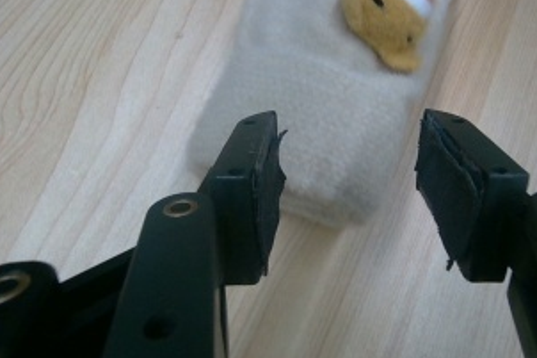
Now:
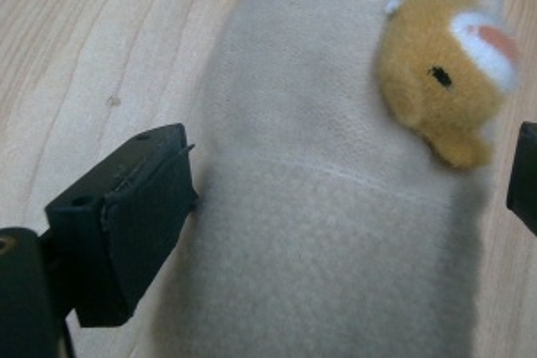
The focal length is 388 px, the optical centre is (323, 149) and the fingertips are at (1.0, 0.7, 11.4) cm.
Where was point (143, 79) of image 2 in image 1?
[199, 23]
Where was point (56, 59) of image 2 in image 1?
[145, 7]
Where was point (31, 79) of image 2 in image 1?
[129, 18]
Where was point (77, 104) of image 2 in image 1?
[156, 35]
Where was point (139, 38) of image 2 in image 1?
out of view
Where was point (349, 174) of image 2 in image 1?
[318, 59]
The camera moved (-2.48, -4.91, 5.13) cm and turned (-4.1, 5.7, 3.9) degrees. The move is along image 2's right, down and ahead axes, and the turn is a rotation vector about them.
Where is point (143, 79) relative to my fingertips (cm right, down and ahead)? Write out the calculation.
In image 1: (199, 23)
Lens distortion: small
With the camera's turn undone = (199, 23) rotated by (4.1, -5.7, -3.9) degrees = (141, -3)
Shift in y = -3 - 79 = -82 px
Pixels from centre = -3 - 149 = -152 px
Depth = (focal length * move down - pixels from centre * move ahead) / shift = (388 * (-4.91) - (-152) * 5.13) / (-82) = (-1905.08 - (-779.76)) / (-82) = -1125.32 / (-82) = 13.7 cm
Right of the camera = (x - centre x) * depth / focal length = (143 - 323) * 13.7 / 388 = -6.4 cm
Down from the camera = (y - centre y) * depth / focal length = (79 - 149) * 13.7 / 388 = -2.5 cm
Offset = (right, down, depth) - fingertips = (-6.4, -2.5, 13.7) - (1.0, 0.7, 11.4) = (-7.4, -3.2, 2.3) cm
Between the fingers? no
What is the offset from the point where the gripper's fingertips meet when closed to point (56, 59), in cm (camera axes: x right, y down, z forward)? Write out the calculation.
In image 1: (145, 7)
Lens distortion: small
With the camera's turn undone = (145, 7) rotated by (4.1, -5.7, -3.9) degrees = (78, -19)
Shift in y = -19 - 59 = -78 px
Pixels from centre = -19 - 149 = -168 px
Depth = (focal length * move down - pixels from centre * move ahead) / shift = (388 * (-4.91) - (-168) * 5.13) / (-78) = (-1905.08 - (-861.84)) / (-78) = -1043.24 / (-78) = 13.4 cm
Right of the camera = (x - centre x) * depth / focal length = (56 - 323) * 13.4 / 388 = -9.2 cm
Down from the camera = (y - centre y) * depth / focal length = (59 - 149) * 13.4 / 388 = -3.1 cm
Offset = (right, down, depth) - fingertips = (-9.2, -3.1, 13.4) - (1.0, 0.7, 11.4) = (-10.2, -3.8, 2.0) cm
Between the fingers? no
